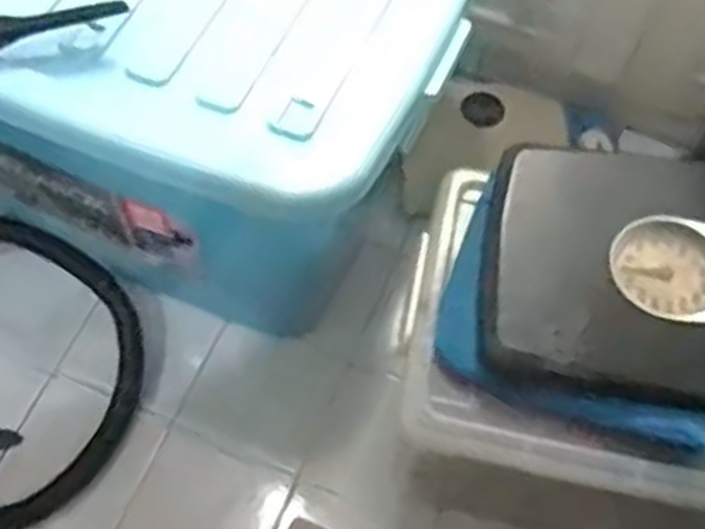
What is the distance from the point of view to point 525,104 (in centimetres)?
159.1

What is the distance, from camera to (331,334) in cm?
145.9

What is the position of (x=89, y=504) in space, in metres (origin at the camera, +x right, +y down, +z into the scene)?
(-0.375, 0.340, 1.296)

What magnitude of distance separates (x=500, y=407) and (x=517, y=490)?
0.32m

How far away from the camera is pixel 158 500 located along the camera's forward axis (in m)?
1.32

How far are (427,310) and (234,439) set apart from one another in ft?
1.41

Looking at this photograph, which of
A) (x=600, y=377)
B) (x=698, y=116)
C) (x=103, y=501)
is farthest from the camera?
(x=698, y=116)

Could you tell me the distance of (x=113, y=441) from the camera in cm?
132.1

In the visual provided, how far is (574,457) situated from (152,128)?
23.86 inches

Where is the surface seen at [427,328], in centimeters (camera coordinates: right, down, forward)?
(8.7, 7.5, 109.5)

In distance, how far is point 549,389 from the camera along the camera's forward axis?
1.04m

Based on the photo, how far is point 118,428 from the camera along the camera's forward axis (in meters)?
1.33

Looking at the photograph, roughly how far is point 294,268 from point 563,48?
0.57m

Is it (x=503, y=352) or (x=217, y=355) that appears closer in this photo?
(x=503, y=352)

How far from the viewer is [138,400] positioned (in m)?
1.34

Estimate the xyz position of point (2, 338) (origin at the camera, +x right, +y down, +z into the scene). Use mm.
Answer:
(-546, 115, 1407)

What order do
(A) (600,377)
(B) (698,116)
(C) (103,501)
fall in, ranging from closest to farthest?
(A) (600,377) < (C) (103,501) < (B) (698,116)

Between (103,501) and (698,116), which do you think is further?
(698,116)

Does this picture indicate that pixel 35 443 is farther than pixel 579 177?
Yes

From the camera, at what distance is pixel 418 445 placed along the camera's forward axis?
1.04m

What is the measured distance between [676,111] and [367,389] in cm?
65.5

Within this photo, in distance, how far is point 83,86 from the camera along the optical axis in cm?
105.4

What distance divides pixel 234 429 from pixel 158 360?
0.501 feet
